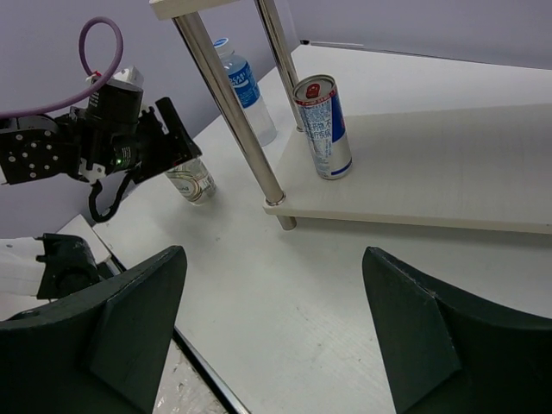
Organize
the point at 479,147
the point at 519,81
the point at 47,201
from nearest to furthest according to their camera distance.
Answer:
1. the point at 479,147
2. the point at 519,81
3. the point at 47,201

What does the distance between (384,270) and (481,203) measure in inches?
12.41

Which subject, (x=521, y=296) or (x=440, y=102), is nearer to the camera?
(x=521, y=296)

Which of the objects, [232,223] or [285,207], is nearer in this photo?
[285,207]

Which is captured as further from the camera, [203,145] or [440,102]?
[203,145]

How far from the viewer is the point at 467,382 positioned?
6.6 centimetres

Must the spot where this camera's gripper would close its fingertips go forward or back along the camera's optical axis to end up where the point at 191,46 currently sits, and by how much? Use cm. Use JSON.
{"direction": "forward", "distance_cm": 16.4}

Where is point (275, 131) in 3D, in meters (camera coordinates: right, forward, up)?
(0.005, 0.678, 0.148)

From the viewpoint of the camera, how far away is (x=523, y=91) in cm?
53.4

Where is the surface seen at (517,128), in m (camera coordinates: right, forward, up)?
(0.305, 0.417, 0.096)

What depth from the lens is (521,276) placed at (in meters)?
0.37

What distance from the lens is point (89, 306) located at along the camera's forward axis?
0.08 metres

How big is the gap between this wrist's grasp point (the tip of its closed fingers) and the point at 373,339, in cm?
28.7

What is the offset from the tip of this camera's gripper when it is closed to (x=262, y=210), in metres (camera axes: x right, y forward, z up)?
(-0.017, 0.415, 0.013)

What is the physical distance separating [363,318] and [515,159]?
0.26 metres

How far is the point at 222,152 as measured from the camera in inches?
27.92

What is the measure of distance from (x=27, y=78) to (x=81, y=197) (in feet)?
0.83

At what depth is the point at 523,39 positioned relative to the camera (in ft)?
1.87

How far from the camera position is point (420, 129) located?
47.4cm

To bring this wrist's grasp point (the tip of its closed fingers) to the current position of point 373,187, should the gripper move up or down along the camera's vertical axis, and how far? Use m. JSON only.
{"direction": "up", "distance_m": 0.044}

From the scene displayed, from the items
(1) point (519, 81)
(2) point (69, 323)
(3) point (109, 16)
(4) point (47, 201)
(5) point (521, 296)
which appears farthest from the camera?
(4) point (47, 201)

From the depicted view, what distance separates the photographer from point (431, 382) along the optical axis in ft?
0.27

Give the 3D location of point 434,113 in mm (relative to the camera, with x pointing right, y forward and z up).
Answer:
(233, 487, 133)

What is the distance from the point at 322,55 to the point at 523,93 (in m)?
0.45

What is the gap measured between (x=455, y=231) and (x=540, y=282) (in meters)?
0.10

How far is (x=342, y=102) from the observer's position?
26.61 inches
